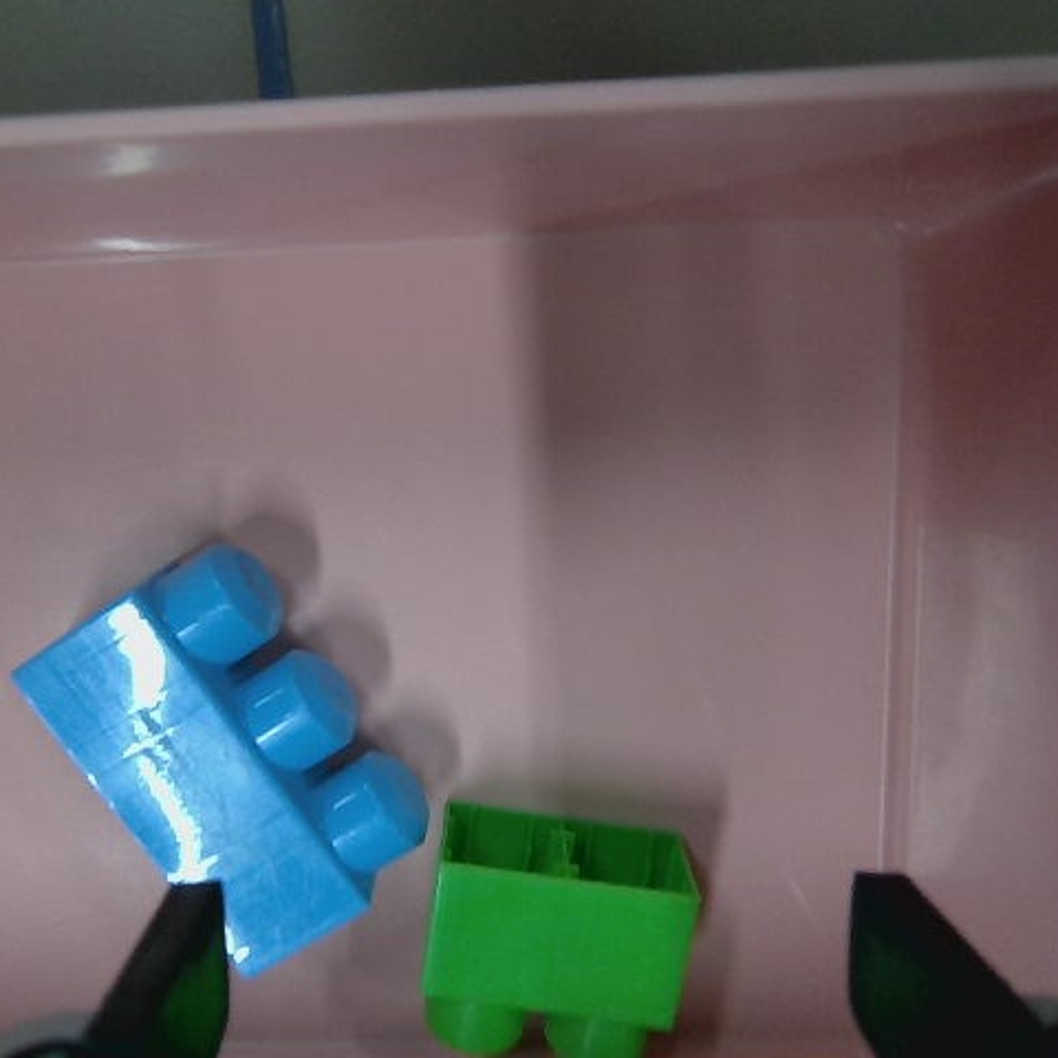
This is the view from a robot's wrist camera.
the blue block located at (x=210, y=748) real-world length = 95 mm.
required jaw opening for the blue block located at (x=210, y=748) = 62 mm.
